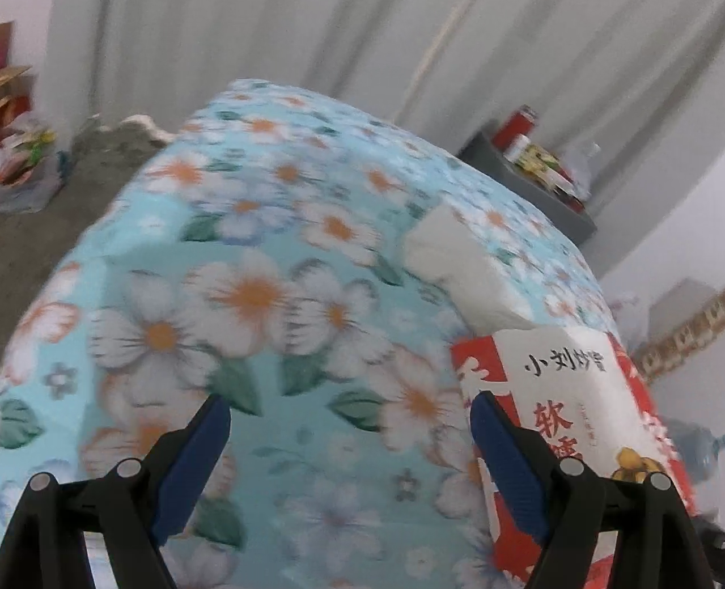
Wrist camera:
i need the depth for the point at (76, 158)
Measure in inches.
31.2
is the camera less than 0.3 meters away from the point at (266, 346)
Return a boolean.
True
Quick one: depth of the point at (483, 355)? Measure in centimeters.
21.8
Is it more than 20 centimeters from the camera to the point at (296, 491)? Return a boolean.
False
